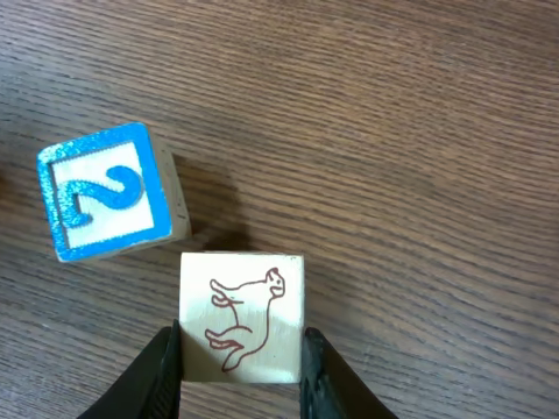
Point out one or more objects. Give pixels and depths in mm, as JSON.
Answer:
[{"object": "blue cube", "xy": [103, 192], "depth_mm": 88}, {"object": "pale horse cube", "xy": [241, 318], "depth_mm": 88}]

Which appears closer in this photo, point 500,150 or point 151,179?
point 151,179

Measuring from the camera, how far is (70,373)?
0.368 ft

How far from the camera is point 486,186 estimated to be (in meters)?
0.127

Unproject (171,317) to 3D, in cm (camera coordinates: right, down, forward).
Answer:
(-3.4, 3.4, 11.6)

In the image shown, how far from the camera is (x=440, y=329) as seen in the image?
12.2cm

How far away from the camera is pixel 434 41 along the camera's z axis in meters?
0.130

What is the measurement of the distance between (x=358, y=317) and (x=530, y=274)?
0.056m

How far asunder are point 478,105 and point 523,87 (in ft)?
0.053

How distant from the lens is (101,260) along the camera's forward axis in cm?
11.5

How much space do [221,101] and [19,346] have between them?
4.02 inches

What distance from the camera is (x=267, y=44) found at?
125 mm

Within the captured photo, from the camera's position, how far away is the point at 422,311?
12.2cm

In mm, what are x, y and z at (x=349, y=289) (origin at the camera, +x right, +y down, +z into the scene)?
(22, 25, 121)

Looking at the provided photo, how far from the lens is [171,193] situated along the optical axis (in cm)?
9.9

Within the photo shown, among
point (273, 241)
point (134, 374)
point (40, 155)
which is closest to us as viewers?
point (134, 374)

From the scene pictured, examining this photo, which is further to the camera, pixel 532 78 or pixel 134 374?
pixel 532 78

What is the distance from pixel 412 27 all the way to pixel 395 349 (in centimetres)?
10.5
